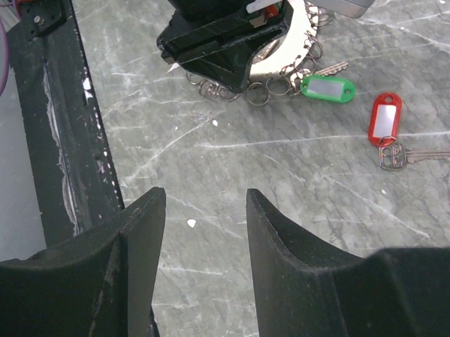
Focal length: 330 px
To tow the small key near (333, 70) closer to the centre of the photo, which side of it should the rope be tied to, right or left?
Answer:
Left
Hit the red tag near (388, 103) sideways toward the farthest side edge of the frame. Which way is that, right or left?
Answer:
Left
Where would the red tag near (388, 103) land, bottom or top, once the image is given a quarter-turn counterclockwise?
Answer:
Top
